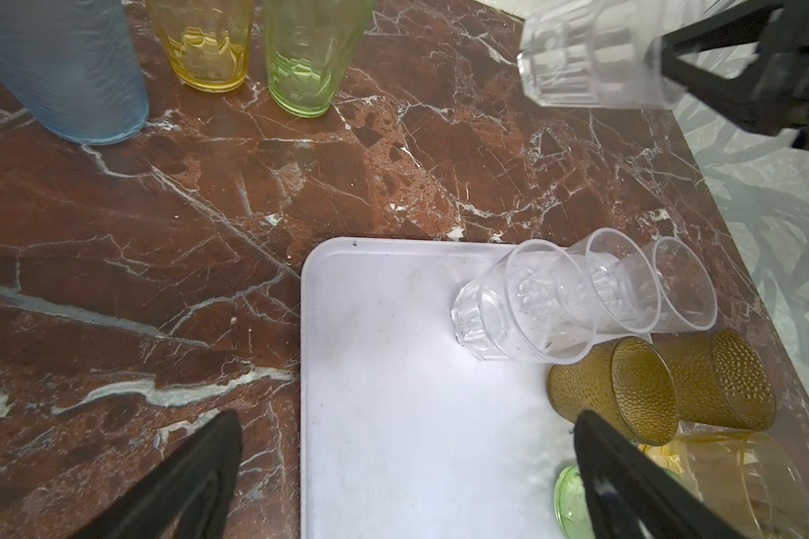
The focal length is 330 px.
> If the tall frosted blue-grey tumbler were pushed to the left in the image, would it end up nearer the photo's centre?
no
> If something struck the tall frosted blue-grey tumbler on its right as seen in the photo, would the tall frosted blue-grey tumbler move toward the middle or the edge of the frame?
the edge
